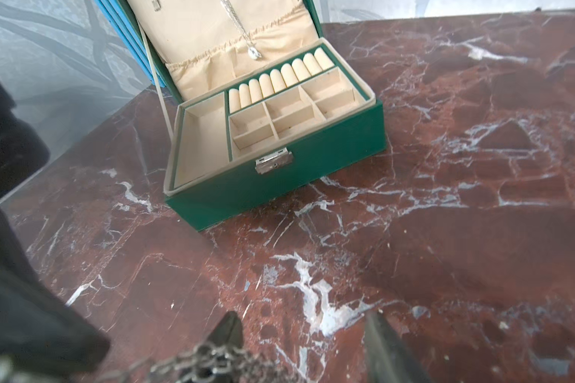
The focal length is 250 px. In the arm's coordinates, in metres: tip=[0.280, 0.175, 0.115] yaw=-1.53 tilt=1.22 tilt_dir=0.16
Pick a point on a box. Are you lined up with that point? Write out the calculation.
Box: at (278, 119)
Spot straight below the gripper: (353, 369)
Error right in the picture ≈ -0.047 m
Error up in the picture ≈ 0.205 m
Picture right, in the arm's axes = (cos(yaw), sin(yaw)) = (cos(-1.53), sin(-1.53)) = (0.041, -0.999)
Picture up, in the arm's axes = (-sin(yaw), cos(yaw)) = (0.999, 0.041)
Move = error right × picture right + error up × picture up = -0.047 × (0.041, -0.999) + 0.205 × (0.999, 0.041) = (0.203, 0.055) m
New position = tip + move = (0.280, 0.175) + (0.203, 0.055) = (0.483, 0.230) m
Length of the move = √(0.203² + 0.055²) = 0.210 m
Lined up (within 0.02 m)? 0.210 ≥ 0.02, so no
